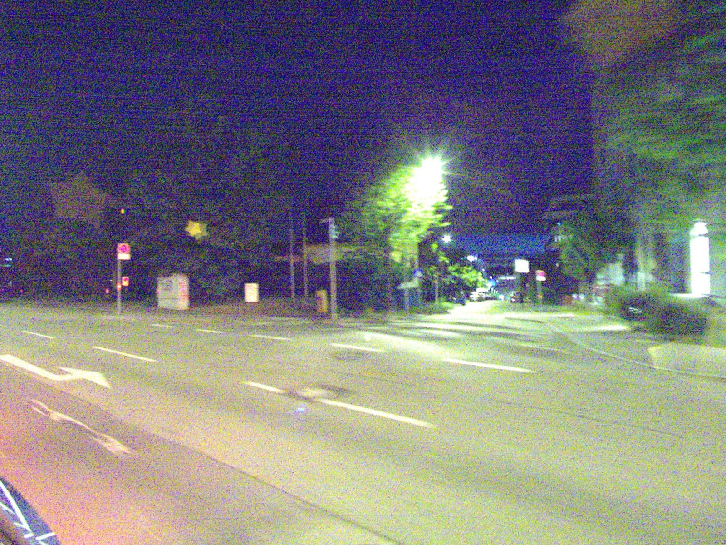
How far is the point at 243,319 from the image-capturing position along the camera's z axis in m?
17.6

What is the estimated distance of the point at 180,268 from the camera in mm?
21645

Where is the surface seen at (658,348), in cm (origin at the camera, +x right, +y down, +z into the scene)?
(579, 144, 884)

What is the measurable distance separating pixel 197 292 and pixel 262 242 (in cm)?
504

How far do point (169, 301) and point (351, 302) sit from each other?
39.2 ft

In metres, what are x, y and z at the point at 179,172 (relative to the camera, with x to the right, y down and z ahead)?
(-10.58, -5.59, 26.23)

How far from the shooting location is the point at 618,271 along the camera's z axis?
37720 mm

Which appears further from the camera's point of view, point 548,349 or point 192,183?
point 192,183

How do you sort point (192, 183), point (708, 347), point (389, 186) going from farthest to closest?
1. point (389, 186)
2. point (192, 183)
3. point (708, 347)

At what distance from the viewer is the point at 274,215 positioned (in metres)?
23.5

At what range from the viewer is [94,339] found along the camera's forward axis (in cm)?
1096

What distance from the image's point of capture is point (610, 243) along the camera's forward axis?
25.9m

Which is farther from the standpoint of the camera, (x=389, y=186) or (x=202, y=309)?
(x=389, y=186)

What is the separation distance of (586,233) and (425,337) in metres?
18.2

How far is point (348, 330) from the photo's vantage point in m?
12.5

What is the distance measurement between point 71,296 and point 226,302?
19.4 meters

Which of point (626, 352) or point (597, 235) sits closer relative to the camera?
point (626, 352)

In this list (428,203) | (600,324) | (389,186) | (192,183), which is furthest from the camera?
(428,203)

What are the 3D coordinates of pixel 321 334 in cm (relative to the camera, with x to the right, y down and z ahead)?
(-106, 151, 1145)

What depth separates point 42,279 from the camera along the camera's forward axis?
1574 inches

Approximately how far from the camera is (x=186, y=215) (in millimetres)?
21526

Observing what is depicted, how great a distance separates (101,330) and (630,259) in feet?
114

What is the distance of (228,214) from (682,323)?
18931 millimetres
